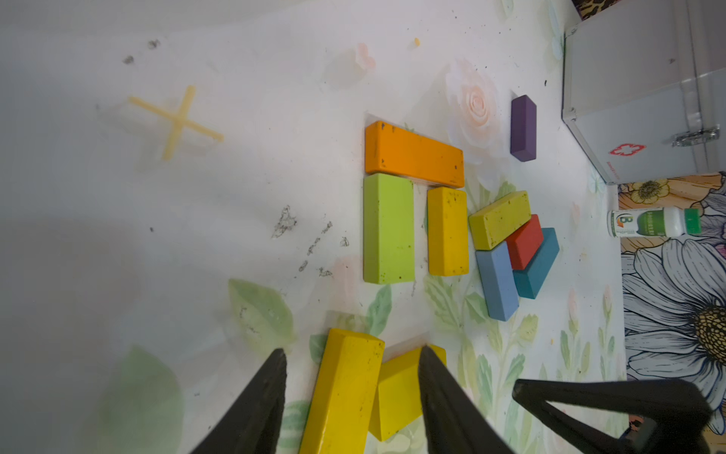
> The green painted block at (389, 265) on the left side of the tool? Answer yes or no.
No
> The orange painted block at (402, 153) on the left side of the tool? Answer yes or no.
No
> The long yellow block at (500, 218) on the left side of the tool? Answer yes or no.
No
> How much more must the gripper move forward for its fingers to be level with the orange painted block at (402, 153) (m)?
0.098
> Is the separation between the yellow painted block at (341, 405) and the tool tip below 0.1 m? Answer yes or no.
Yes
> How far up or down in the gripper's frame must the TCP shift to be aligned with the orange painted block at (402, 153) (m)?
up 0.050
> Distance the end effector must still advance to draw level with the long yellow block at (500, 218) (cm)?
14.0
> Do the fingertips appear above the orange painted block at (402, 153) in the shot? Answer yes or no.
No
